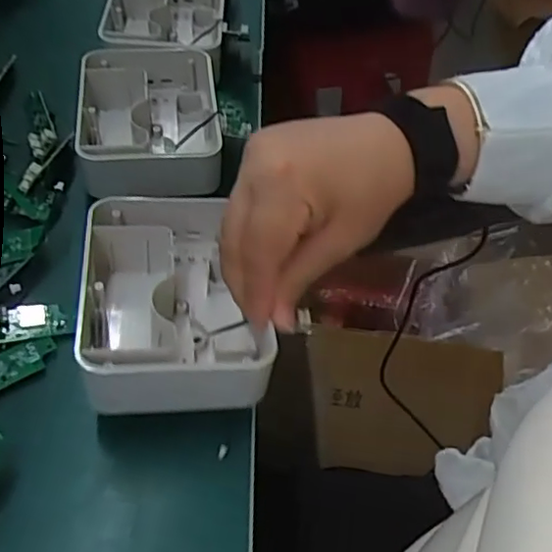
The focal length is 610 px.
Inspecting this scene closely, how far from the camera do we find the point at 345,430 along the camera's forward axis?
0.709m

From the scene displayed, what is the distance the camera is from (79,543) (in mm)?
304

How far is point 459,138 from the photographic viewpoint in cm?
31.8

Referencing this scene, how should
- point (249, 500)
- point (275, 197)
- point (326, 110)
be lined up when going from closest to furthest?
point (275, 197)
point (249, 500)
point (326, 110)

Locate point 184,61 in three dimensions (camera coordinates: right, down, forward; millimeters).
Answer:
(-73, -172, 491)

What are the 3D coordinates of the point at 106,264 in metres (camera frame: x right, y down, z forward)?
(-0.102, -0.007, 0.372)

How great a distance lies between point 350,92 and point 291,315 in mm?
1391

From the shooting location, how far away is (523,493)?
9.50 inches

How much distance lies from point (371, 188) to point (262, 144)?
5.8 cm

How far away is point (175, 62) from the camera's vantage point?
0.494 m

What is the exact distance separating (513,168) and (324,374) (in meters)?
0.429

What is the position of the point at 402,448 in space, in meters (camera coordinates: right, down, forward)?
(0.144, 0.197, 0.700)

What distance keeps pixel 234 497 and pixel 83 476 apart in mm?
80

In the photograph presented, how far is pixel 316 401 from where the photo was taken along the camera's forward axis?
713 mm

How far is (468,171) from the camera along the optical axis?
32.8cm

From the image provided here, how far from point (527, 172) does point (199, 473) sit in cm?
23.7

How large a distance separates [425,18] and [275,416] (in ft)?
2.212

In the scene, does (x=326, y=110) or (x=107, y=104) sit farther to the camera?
(x=326, y=110)

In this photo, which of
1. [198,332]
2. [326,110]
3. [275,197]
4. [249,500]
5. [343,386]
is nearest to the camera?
[275,197]

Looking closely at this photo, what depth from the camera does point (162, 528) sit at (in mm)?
309

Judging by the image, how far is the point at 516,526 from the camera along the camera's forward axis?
9.24 inches

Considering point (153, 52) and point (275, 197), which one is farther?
point (153, 52)

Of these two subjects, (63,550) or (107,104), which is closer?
(63,550)
